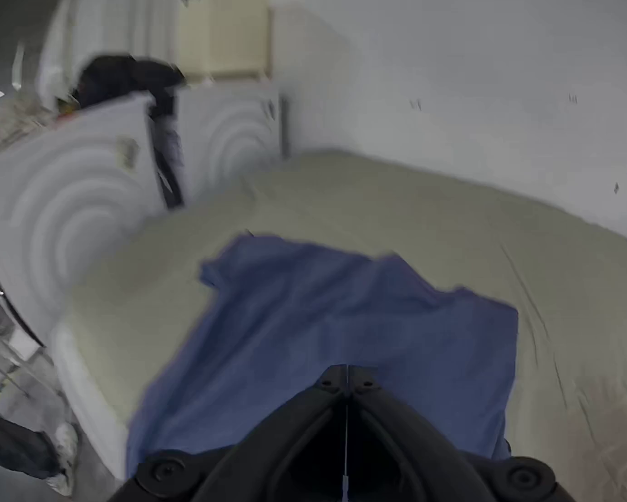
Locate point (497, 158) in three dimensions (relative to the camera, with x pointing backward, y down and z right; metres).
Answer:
(-0.811, -0.384, 0.719)

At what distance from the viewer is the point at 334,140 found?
1147mm

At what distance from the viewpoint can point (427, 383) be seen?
0.243 meters

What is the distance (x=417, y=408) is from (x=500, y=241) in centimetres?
44.5

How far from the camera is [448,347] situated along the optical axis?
0.911ft

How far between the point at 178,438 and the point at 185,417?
27 millimetres

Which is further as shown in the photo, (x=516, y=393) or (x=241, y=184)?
(x=241, y=184)

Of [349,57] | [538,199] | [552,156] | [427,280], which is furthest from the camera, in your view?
[349,57]

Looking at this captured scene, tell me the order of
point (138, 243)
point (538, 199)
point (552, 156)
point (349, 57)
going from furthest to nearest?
point (349, 57)
point (538, 199)
point (552, 156)
point (138, 243)

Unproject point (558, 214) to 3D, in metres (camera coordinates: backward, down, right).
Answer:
(-0.649, -0.149, 0.890)

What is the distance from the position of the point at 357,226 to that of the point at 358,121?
749mm

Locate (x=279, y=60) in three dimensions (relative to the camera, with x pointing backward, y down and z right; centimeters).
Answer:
(-106.0, -93.7, -20.0)

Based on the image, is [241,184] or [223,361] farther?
[241,184]

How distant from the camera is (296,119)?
1187 mm

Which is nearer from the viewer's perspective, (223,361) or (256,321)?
(223,361)

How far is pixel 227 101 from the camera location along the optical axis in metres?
0.793

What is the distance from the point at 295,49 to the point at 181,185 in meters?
0.835

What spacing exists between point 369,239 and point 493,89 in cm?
84.5

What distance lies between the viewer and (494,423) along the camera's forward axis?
0.186 metres

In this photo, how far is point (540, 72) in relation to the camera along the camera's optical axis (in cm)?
54.4

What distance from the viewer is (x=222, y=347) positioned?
0.295 meters

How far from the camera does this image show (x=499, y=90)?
2.225 ft

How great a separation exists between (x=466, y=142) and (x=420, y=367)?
37.60 inches
